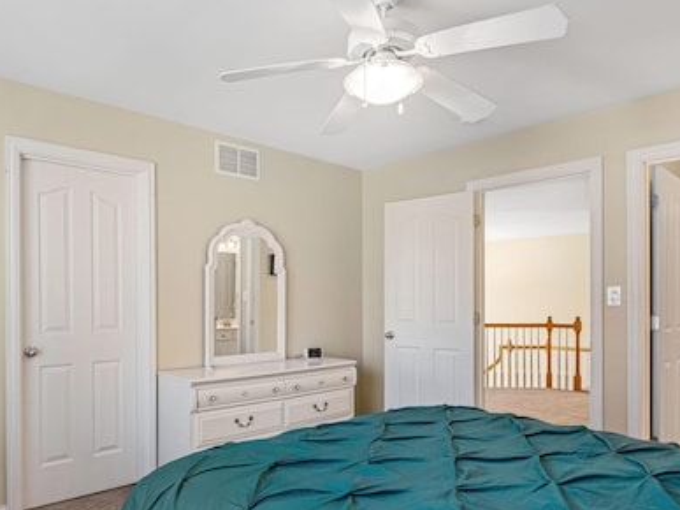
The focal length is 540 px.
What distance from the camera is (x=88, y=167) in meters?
3.25

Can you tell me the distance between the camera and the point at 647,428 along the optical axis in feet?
11.5

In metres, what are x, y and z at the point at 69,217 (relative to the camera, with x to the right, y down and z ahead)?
(-1.64, -0.23, 3.15)

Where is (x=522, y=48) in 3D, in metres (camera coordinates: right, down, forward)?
(0.87, -0.99, 2.82)

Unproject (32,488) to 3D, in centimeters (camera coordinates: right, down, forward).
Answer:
(-178, 135, 286)

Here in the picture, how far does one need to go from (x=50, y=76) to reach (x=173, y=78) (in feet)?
2.19

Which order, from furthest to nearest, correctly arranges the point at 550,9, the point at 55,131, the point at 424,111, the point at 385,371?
the point at 385,371, the point at 424,111, the point at 55,131, the point at 550,9

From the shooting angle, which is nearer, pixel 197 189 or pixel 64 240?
pixel 64 240

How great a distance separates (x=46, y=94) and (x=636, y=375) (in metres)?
3.95

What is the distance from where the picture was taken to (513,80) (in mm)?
3200

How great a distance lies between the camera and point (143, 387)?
3.37m

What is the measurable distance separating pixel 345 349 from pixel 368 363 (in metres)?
0.29

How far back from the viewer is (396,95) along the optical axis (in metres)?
2.36

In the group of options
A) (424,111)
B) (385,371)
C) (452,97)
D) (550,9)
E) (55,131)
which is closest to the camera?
(550,9)

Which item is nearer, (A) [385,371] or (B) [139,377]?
(B) [139,377]

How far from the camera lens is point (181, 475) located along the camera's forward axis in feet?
5.14

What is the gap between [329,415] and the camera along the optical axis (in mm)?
3904

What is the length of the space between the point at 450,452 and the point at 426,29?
1.86 meters

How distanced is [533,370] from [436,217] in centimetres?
434

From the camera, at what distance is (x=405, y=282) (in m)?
4.58

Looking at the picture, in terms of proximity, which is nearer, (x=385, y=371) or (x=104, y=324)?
(x=104, y=324)

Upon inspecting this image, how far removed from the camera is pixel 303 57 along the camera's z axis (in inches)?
110

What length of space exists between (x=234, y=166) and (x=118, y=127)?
92 centimetres
